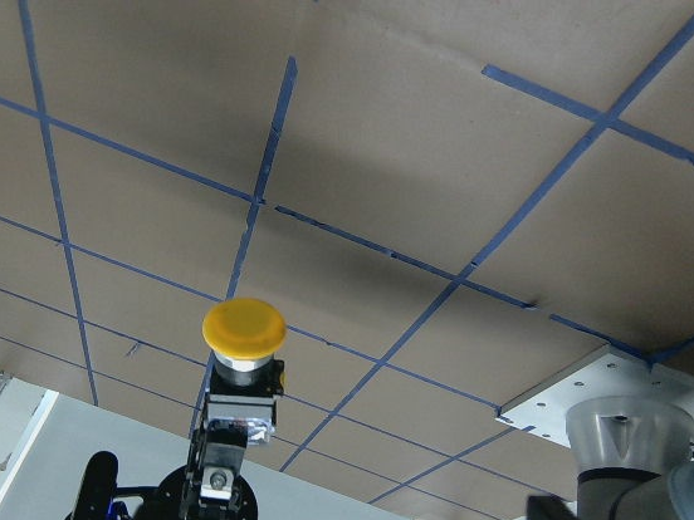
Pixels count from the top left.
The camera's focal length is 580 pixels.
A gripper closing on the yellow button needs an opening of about 4.7 centimetres.
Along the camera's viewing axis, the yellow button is 33.1 centimetres out.
